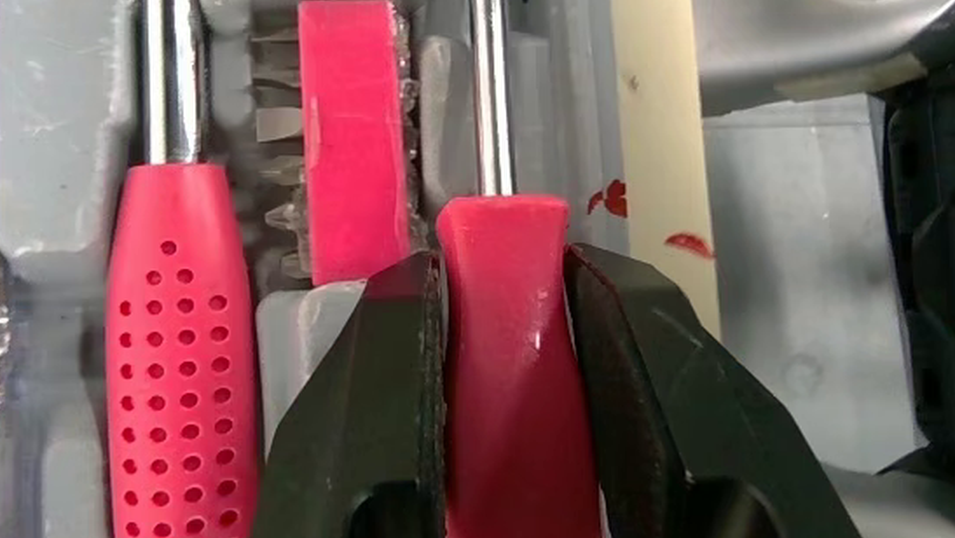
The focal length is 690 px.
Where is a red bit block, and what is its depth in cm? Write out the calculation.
Pixel: (357, 130)
Edge pixels: (304, 141), (408, 136)
Span in pixels = √((408 − 304)² + (141 − 136)²) = 104 px
Physical span ≈ 1.6 cm
Distance = focal length × physical span / span in pixels = 690 × 1.6 / 104 = 10.6 cm
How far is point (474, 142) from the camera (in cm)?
11.2
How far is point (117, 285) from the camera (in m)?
0.101
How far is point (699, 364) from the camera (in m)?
0.066
